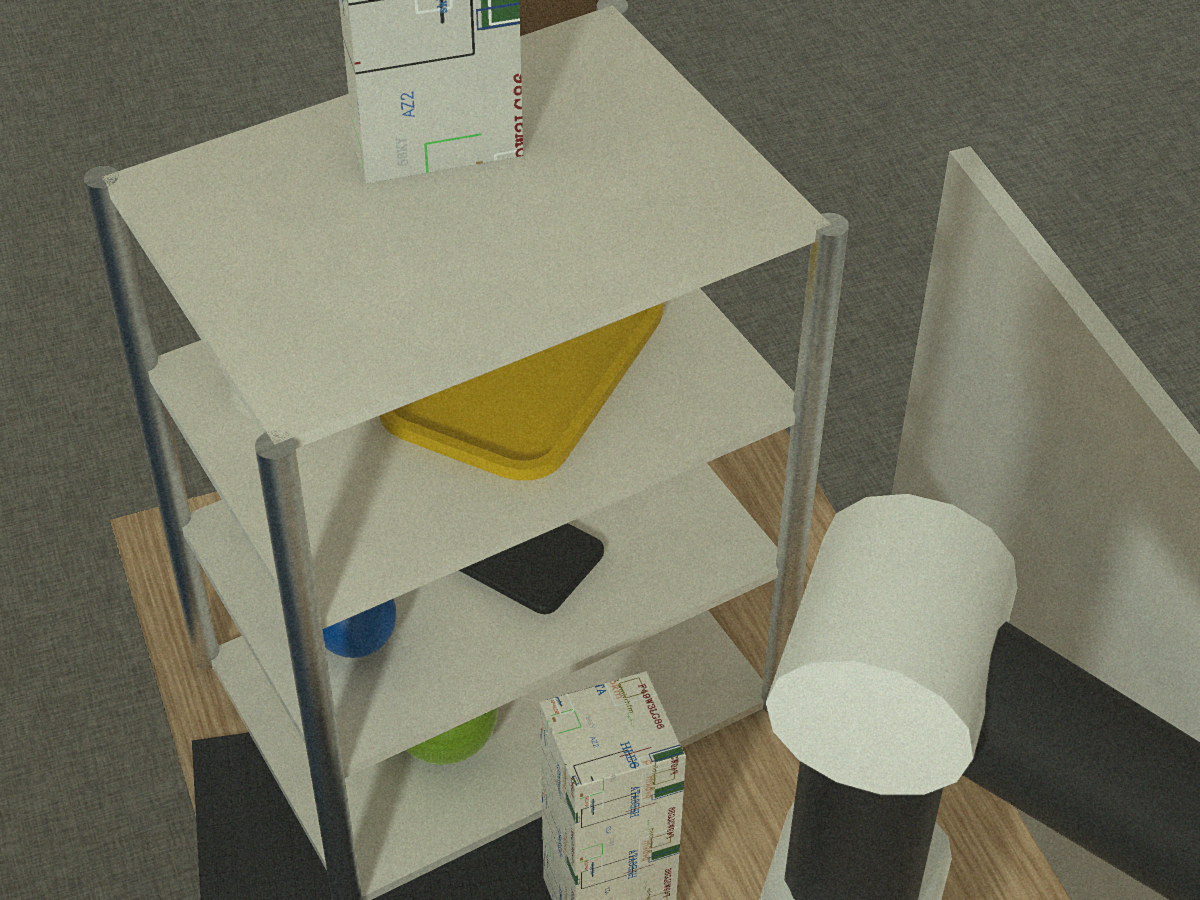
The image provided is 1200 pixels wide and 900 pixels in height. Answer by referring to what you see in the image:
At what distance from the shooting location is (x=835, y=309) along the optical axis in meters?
1.234

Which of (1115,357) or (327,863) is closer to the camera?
(327,863)

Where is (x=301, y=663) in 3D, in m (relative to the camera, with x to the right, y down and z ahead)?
(-0.174, 0.125, 1.194)

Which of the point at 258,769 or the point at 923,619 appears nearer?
the point at 923,619

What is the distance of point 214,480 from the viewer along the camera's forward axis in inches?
49.68

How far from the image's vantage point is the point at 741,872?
4.739ft

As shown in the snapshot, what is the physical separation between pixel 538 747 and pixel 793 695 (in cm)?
50.1

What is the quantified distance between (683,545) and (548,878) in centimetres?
24.9

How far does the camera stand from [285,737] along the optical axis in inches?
59.26

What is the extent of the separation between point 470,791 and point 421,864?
6.8 cm

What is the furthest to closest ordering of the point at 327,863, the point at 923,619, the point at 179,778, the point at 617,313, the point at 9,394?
1. the point at 9,394
2. the point at 179,778
3. the point at 327,863
4. the point at 617,313
5. the point at 923,619

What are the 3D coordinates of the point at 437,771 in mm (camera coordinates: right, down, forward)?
(-118, 233, 1486)

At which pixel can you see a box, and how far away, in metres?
(611, 793), 1.257 metres

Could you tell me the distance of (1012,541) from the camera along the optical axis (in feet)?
5.970

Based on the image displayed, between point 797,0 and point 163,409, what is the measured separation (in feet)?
7.228

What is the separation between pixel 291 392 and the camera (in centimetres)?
109.7

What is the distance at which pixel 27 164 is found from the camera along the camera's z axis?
3.051 meters

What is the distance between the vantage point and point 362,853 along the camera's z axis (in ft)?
4.721
